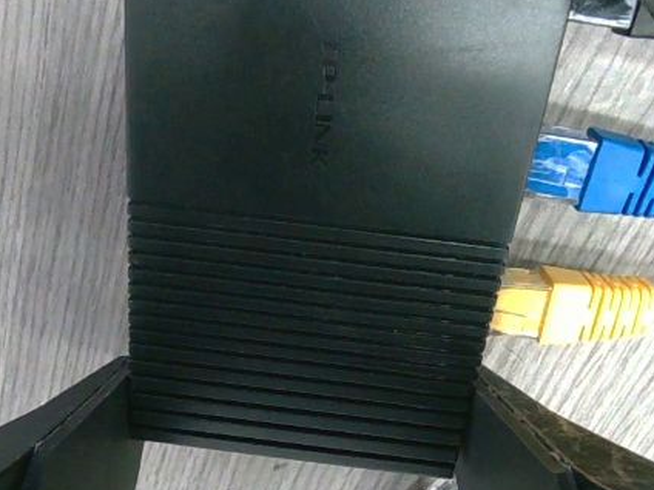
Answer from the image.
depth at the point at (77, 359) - 6.1 in
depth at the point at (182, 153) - 4.2 in
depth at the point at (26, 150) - 5.3 in
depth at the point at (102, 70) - 5.1 in
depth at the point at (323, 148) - 4.2 in
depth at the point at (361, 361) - 4.7 in
